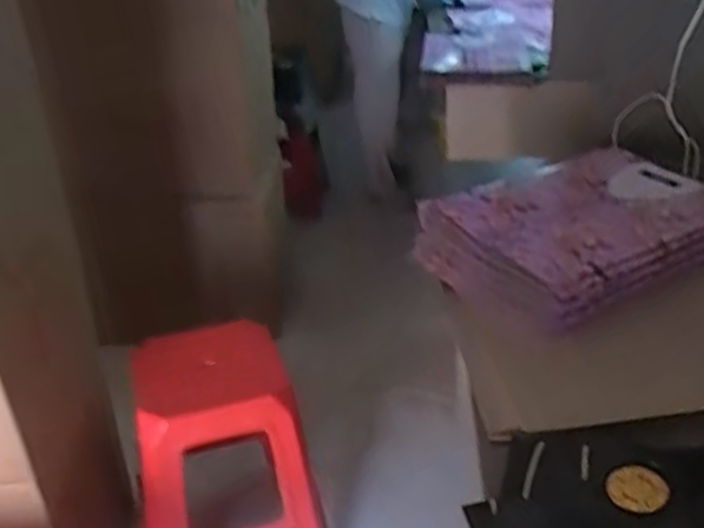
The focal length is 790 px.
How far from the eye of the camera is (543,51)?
2.211m

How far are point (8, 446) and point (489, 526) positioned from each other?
81.6 cm

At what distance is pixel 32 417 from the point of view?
197.9cm

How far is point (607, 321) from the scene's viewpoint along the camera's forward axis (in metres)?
1.121

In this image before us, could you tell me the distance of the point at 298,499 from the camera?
5.016 feet

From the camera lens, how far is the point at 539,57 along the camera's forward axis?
2.184 m

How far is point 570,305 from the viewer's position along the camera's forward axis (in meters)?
1.007

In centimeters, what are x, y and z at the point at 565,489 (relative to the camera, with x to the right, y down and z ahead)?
(20.7, 21.9, 75.8)

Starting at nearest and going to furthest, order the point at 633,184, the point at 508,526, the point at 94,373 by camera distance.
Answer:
the point at 508,526 → the point at 633,184 → the point at 94,373

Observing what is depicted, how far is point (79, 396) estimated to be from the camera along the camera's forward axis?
6.287ft

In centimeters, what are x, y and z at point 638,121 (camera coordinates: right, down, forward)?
(54.0, -26.8, 148.3)

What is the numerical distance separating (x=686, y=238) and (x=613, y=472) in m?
0.462

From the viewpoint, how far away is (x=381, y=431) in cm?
193.0

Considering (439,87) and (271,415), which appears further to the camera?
(439,87)

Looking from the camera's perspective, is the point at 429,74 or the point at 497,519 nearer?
the point at 497,519

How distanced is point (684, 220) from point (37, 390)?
1487mm

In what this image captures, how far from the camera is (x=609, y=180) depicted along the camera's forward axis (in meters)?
1.213

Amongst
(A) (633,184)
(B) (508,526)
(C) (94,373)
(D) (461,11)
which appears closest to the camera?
(B) (508,526)

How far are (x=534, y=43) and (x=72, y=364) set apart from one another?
1.493m

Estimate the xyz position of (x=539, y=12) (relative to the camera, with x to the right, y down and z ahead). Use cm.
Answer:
(58.6, -78.6, 247.3)

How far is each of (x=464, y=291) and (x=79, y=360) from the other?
1068 millimetres

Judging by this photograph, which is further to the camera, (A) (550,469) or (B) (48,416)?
(B) (48,416)

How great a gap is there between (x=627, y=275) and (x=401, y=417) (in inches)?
38.19
